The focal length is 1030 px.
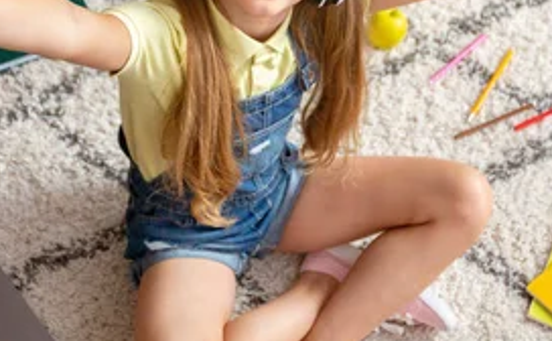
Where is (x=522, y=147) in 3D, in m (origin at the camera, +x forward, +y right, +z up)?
(1.62, 0.39, 0.04)

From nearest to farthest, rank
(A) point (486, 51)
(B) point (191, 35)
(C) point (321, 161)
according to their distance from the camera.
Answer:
(B) point (191, 35)
(C) point (321, 161)
(A) point (486, 51)

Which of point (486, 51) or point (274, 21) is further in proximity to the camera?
point (486, 51)

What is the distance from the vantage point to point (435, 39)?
171cm

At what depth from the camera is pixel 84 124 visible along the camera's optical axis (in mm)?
1609

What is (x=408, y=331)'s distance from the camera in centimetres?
146

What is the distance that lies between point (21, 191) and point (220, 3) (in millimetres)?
556

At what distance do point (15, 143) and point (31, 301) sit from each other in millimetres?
261

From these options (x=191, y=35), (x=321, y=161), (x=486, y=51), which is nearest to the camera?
(x=191, y=35)

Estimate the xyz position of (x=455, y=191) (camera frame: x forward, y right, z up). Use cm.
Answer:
(135, 23, -3)

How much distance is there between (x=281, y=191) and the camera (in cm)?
139

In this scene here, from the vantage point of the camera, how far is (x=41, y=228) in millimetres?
1526

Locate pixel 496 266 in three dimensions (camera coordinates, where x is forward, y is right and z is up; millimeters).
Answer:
(1523, 323, -140)

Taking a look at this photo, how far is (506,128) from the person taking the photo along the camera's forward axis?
164 cm

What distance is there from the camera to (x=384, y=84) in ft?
5.45

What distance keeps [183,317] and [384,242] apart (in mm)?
290

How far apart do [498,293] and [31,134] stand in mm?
745

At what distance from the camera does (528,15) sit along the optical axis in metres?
1.74

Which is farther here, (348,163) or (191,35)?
(348,163)

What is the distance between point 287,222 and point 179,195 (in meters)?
0.20

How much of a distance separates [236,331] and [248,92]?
32 cm

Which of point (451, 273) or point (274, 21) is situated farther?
point (451, 273)

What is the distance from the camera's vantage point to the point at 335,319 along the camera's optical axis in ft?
4.52
